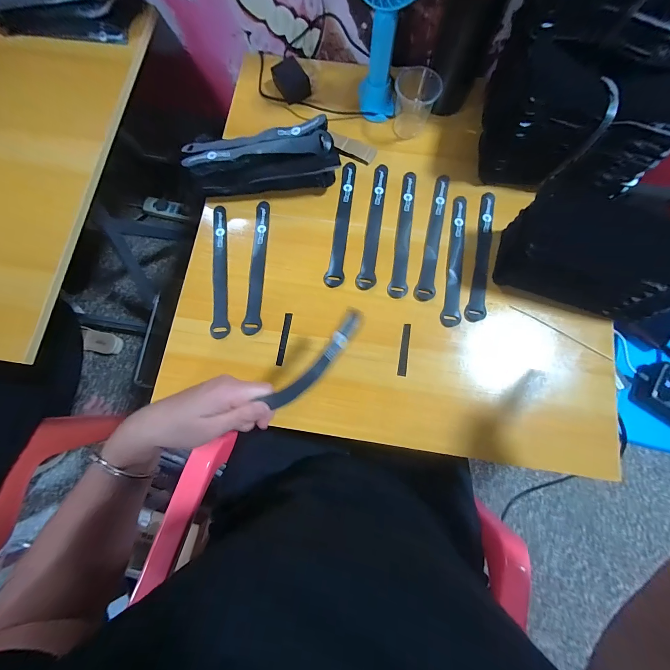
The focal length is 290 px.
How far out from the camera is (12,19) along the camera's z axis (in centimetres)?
51.3

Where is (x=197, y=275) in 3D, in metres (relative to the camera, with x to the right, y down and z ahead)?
(-0.198, -0.086, 0.416)

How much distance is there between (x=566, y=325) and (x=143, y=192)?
1.25 meters

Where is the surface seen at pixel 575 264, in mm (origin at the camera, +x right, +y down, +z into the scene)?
(335, -99, 402)

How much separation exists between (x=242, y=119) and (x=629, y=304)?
25.22 inches

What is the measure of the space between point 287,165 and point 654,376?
25.86 inches

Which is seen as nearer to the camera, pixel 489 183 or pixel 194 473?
pixel 194 473

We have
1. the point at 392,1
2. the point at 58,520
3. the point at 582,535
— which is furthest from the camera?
the point at 582,535

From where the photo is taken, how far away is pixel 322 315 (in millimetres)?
404

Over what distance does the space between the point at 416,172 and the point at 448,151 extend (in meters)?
0.07

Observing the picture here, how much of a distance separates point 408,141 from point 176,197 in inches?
37.03

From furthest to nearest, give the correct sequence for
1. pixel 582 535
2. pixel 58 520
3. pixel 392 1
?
1. pixel 582 535
2. pixel 392 1
3. pixel 58 520

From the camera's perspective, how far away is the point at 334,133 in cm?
47.0

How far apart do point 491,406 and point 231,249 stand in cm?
42.6

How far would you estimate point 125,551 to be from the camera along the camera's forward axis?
0.28m

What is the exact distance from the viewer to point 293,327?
40.0 cm

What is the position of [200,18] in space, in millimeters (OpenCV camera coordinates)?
(-250, -592, 539)

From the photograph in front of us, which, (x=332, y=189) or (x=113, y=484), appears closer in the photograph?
(x=113, y=484)

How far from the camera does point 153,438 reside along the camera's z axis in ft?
0.83

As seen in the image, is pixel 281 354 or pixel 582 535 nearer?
pixel 281 354

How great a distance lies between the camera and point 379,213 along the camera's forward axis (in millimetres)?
438

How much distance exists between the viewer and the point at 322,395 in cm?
39.5

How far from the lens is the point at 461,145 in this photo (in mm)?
472
